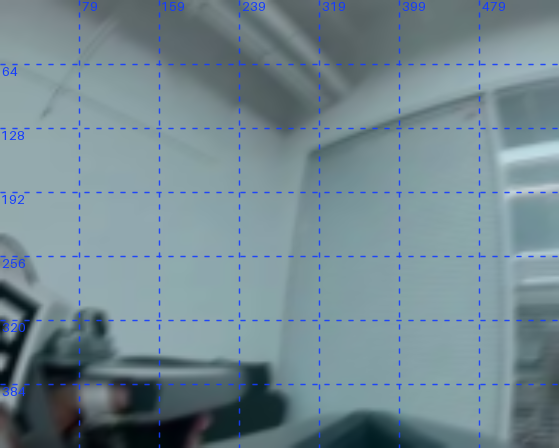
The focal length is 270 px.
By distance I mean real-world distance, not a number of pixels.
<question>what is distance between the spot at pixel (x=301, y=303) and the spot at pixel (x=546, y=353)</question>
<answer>About 4 feet.</answer>
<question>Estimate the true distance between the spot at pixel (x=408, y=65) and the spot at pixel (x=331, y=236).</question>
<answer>I get 4 feet.</answer>
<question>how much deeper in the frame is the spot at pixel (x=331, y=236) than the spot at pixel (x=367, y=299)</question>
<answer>Looks like 1 foot.</answer>
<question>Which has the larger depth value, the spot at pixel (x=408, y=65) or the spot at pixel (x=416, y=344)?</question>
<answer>The spot at pixel (x=408, y=65) is deeper.</answer>
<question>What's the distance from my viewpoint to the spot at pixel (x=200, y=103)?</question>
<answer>It's 6 feet away.</answer>
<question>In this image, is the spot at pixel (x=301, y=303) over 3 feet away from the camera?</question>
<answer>Yep</answer>
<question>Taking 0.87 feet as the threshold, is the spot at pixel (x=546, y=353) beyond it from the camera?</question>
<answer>Yep</answer>
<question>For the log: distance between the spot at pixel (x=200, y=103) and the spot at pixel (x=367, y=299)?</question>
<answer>About 5 feet, straight-line.</answer>
